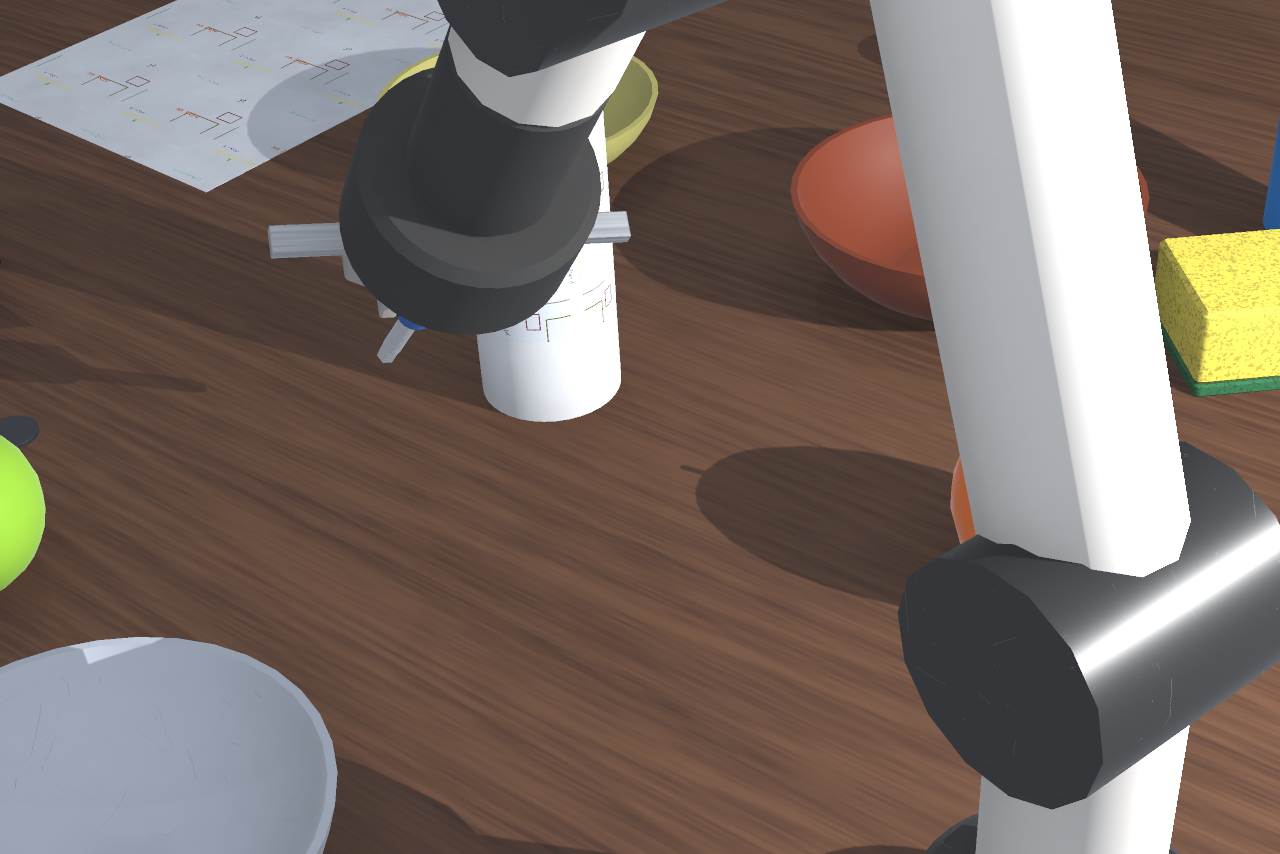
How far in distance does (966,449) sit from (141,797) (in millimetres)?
320

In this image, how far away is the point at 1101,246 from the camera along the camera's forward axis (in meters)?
0.421

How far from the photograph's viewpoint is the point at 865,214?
0.903 m

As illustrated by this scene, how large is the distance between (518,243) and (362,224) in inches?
2.02

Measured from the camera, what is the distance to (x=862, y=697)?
664mm

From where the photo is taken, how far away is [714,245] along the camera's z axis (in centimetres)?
91.7

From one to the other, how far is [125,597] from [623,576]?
189 millimetres

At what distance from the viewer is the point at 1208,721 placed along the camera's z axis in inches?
25.46

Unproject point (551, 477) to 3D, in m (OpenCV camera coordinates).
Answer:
(-0.036, 0.020, 0.775)

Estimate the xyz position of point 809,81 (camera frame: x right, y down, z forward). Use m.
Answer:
(0.093, -0.190, 1.054)

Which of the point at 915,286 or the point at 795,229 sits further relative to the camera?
the point at 795,229

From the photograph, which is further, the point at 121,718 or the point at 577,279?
the point at 577,279

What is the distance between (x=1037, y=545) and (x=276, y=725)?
0.275 m

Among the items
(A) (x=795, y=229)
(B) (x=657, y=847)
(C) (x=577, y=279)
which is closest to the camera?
(B) (x=657, y=847)

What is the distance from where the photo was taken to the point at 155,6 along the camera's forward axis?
3.885 ft

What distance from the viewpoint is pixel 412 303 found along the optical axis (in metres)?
0.638

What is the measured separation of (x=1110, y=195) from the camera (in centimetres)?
41.9

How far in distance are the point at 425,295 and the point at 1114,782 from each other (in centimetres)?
27.6

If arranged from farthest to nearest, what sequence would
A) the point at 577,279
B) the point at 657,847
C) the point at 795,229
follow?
the point at 795,229 → the point at 577,279 → the point at 657,847

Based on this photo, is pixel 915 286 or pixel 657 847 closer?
pixel 657 847

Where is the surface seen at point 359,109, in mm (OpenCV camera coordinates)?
(-154, -174, 1054)

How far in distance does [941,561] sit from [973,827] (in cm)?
14.1

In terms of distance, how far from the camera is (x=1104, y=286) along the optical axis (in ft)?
1.389
